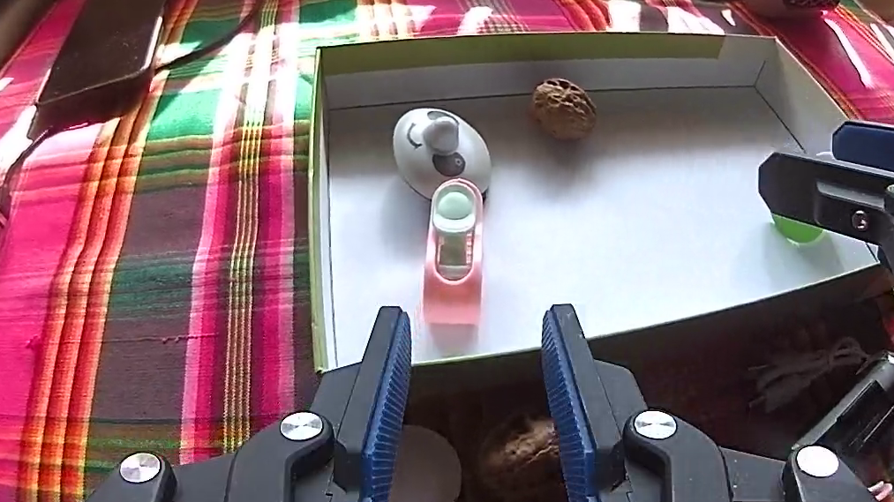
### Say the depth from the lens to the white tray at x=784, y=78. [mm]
257

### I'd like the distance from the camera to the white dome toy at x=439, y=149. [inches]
7.9

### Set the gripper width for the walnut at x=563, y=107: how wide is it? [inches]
1.1

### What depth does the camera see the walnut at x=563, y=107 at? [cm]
22.1

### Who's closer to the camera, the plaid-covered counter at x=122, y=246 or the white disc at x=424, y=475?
white disc

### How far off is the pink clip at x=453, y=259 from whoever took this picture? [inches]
6.7

